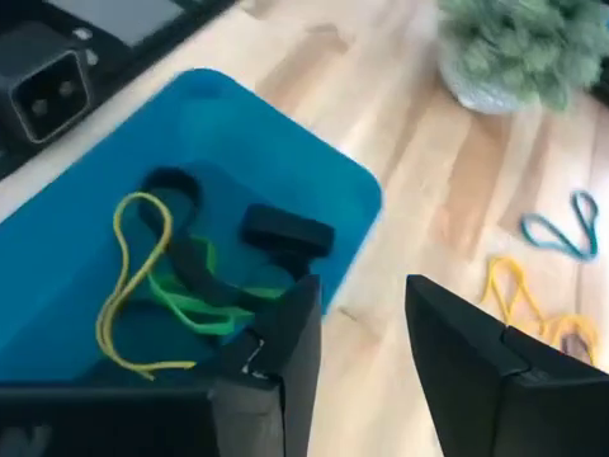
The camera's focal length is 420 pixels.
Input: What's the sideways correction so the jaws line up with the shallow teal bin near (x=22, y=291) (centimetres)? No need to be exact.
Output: Roughly 15 centimetres left.
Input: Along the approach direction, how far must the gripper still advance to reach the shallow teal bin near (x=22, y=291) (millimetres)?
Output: Around 69 millimetres to go.
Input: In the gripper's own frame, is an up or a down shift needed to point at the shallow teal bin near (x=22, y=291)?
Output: Shift down.
